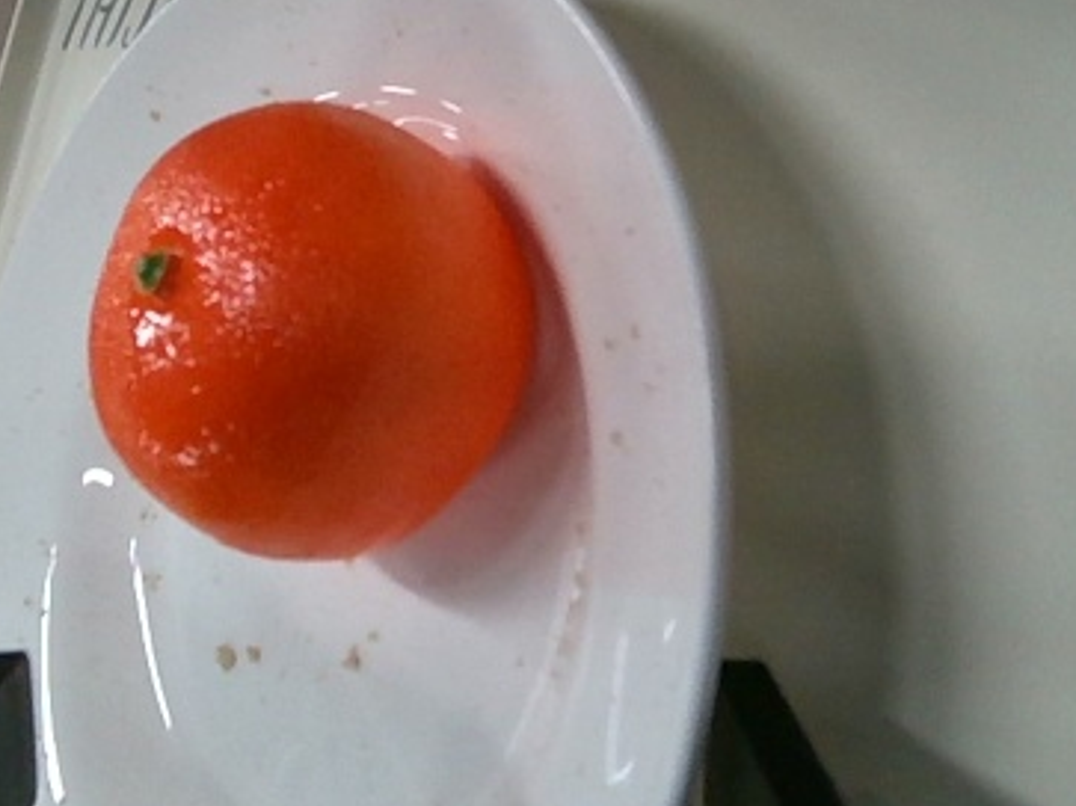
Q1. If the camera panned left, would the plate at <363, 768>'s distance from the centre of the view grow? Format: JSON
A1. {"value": "no"}

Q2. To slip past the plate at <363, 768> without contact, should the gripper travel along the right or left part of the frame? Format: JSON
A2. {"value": "right"}

